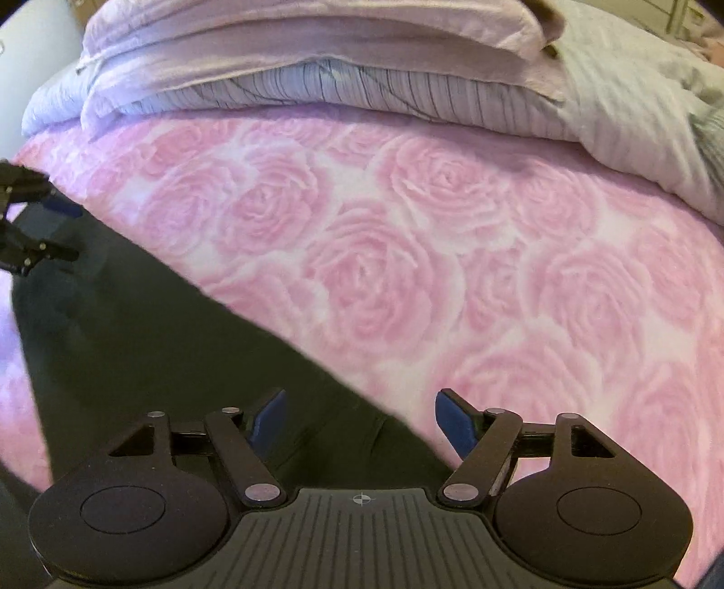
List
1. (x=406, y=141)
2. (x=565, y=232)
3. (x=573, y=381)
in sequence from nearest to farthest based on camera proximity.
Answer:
1. (x=573, y=381)
2. (x=565, y=232)
3. (x=406, y=141)

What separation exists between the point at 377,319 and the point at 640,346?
20.7 cm

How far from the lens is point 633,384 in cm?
18.1

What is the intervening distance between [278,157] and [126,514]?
331 mm

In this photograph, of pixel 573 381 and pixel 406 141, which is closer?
pixel 573 381

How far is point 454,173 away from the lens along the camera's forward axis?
0.273 meters

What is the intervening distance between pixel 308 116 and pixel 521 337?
312mm

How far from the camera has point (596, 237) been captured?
0.771ft

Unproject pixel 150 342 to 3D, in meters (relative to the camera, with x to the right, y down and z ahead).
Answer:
(-0.160, 0.023, 0.226)

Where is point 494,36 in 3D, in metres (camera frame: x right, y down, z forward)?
(0.120, -0.241, 0.204)

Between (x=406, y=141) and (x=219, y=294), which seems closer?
(x=219, y=294)

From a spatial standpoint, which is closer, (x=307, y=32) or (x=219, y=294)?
(x=219, y=294)

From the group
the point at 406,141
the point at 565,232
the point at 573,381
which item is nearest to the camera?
the point at 573,381

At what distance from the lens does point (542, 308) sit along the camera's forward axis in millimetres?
214

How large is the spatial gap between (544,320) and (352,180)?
19.3 cm

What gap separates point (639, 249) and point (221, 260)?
0.371 meters

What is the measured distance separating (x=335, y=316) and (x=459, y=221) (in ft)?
0.399

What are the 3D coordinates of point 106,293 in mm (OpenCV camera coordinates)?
(-230, -17, 248)

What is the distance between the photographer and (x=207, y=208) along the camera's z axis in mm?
293

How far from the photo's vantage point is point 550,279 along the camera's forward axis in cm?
22.2

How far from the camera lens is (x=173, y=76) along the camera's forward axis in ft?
1.184

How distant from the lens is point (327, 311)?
0.232m

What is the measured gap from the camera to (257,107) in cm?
35.3
